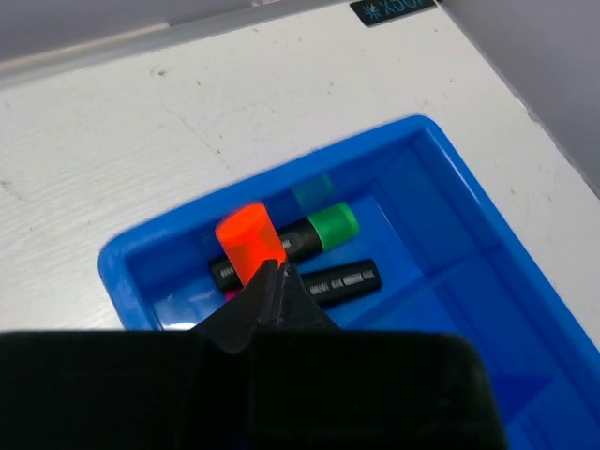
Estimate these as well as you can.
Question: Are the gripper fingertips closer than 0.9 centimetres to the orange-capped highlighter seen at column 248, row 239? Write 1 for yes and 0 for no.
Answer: 0

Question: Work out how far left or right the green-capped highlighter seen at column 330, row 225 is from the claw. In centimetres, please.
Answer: right by 3.0 centimetres

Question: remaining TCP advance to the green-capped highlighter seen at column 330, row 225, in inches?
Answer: 3.1 inches

